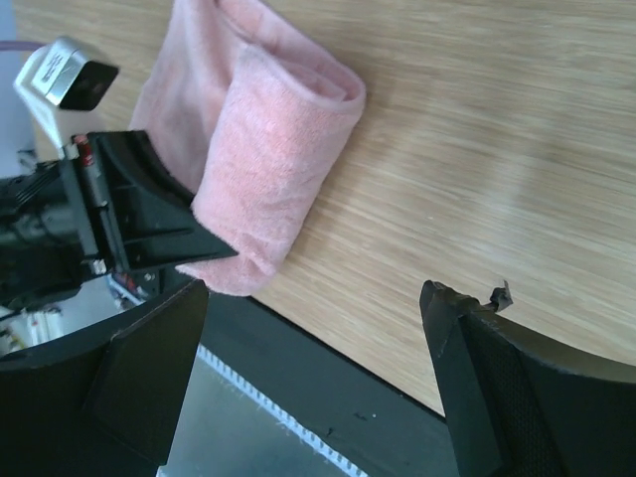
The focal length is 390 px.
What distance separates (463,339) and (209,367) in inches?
17.01

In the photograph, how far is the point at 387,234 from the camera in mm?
280

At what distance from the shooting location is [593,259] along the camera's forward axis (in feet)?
0.686

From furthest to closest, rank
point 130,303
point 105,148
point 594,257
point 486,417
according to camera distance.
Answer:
point 130,303
point 105,148
point 594,257
point 486,417

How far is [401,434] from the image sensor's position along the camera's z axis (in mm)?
324

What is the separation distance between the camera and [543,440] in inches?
2.77

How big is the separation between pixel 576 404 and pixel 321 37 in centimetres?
26.5

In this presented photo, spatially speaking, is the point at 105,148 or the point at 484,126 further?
the point at 105,148

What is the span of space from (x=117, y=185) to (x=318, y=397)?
0.842 ft

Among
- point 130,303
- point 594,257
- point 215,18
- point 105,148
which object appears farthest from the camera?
point 130,303

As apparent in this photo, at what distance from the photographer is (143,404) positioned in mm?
103

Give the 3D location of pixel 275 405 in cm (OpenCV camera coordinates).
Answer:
(-4.7, 18.1, 41.8)

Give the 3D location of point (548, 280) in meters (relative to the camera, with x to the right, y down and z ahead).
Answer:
(0.133, 0.025, 0.225)

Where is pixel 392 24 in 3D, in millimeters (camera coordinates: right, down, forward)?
(44, -130, 235)

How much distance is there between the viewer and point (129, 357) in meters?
0.095

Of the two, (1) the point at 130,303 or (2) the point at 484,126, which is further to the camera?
(1) the point at 130,303

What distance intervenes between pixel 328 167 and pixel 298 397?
24.4cm

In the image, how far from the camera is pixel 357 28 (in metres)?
0.249

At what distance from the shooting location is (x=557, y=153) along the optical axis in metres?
0.205

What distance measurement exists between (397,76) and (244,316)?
276mm

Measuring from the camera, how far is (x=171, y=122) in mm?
374

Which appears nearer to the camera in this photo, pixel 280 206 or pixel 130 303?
pixel 280 206

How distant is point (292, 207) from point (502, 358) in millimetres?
205
